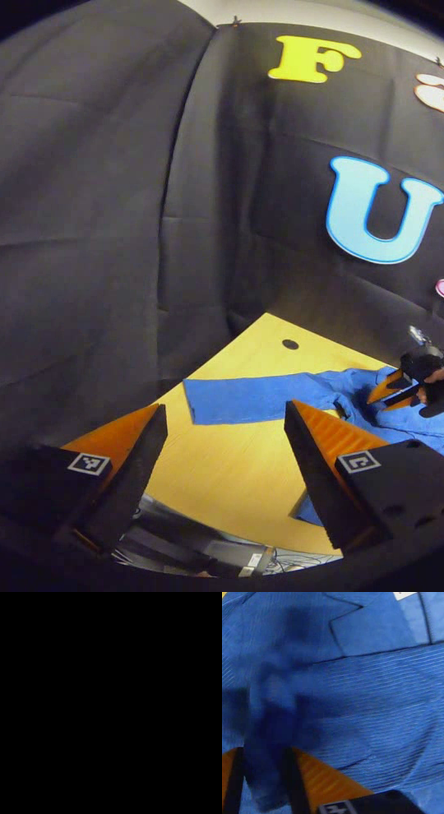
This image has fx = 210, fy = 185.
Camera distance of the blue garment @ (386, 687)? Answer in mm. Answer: approximately 173 millimetres
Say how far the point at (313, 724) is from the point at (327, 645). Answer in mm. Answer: approximately 76 millimetres
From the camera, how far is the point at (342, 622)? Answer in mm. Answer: approximately 170 millimetres
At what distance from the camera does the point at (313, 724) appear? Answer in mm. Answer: approximately 167 millimetres
